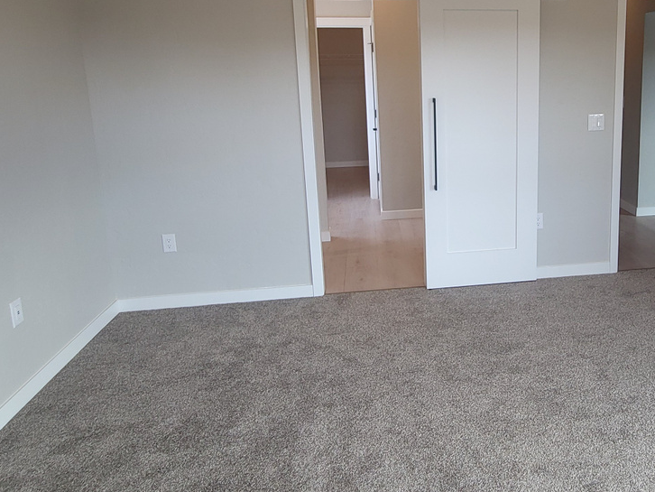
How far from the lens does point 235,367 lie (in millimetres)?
2945

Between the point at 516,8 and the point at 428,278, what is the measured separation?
1.85m

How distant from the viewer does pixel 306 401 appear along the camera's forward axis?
8.48ft

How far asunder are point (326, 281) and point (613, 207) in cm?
212

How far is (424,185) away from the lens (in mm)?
3306

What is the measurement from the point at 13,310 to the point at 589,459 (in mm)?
2543

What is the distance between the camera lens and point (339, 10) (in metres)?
5.87

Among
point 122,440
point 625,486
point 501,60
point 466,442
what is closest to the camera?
point 625,486

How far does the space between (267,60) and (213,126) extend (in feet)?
1.70

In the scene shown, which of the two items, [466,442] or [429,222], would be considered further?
[429,222]

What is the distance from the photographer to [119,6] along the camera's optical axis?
10.4ft

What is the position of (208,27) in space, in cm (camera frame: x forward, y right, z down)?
(314, -64, -129)

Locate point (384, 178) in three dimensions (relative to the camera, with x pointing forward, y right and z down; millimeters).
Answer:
(5367, 649, -725)

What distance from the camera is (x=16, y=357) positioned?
285cm

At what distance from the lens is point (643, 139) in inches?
173

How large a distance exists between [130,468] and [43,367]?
3.09 feet

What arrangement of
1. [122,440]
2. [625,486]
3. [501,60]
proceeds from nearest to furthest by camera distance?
[625,486]
[122,440]
[501,60]

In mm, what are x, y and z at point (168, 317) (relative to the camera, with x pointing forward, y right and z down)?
(3607, -874, 383)

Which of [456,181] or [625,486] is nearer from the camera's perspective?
[625,486]

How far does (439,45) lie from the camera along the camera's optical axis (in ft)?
9.86

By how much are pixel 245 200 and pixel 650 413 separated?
2536mm

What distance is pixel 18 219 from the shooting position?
9.24 ft
